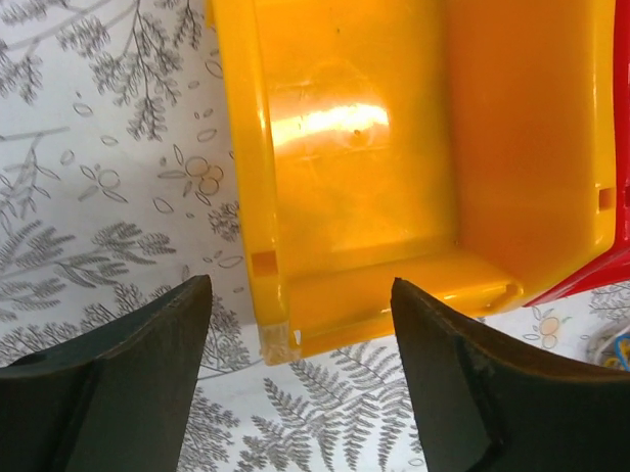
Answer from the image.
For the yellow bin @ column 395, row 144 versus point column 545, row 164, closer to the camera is point column 545, row 164.
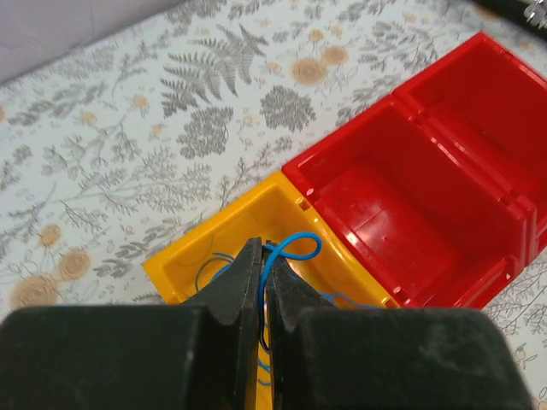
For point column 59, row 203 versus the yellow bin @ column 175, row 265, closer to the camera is the yellow bin @ column 175, row 265.
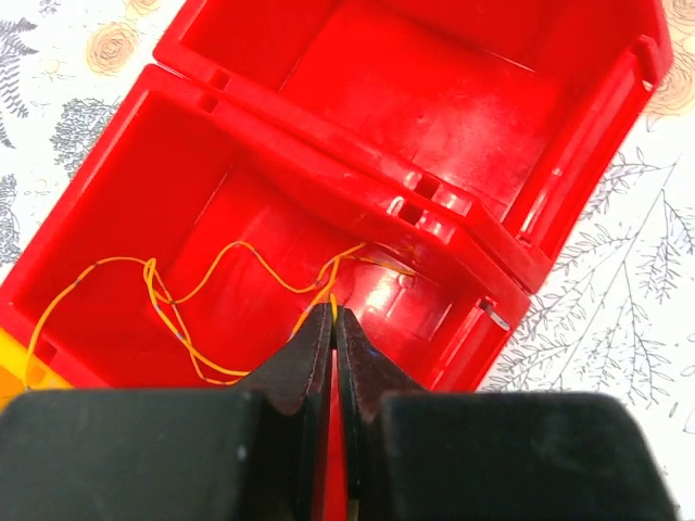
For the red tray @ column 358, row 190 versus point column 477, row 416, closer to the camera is point column 477, row 416.
